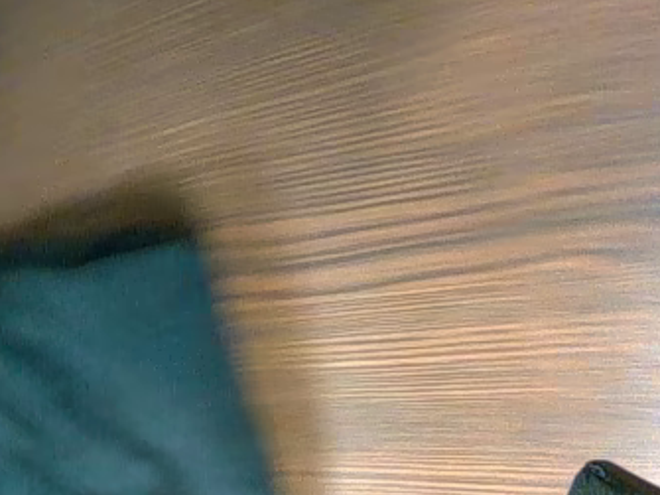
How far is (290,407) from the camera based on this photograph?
243 mm

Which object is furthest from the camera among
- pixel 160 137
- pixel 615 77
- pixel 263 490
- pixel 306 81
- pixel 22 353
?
pixel 22 353

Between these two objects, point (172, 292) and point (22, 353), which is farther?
point (22, 353)

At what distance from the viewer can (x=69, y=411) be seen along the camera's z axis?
28.2 cm

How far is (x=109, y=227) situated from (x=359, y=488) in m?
0.142

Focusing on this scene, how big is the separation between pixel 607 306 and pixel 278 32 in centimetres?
13.3

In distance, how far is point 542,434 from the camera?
0.691 ft

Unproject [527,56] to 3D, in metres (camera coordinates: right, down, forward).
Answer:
(0.055, -0.054, 0.188)

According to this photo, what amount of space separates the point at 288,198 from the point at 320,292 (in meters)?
0.035

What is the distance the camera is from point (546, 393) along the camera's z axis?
20.7cm

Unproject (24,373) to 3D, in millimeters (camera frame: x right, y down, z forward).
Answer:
(-143, 59, 286)

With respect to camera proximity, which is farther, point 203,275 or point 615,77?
point 203,275

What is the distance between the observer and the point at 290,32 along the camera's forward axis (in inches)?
8.28

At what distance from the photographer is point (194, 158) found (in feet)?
0.768

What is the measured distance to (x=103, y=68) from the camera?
9.44 inches

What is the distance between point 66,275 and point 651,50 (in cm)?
22.7

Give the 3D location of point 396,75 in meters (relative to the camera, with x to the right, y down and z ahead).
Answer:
(0.020, -0.053, 0.201)

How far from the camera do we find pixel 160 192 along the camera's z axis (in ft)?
0.796

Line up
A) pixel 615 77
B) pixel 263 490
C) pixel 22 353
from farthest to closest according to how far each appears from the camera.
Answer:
pixel 22 353
pixel 263 490
pixel 615 77

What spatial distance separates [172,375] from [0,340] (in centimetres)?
9.4

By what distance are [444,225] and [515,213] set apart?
0.071ft

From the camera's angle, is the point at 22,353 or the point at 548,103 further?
the point at 22,353

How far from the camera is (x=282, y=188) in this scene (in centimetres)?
22.4
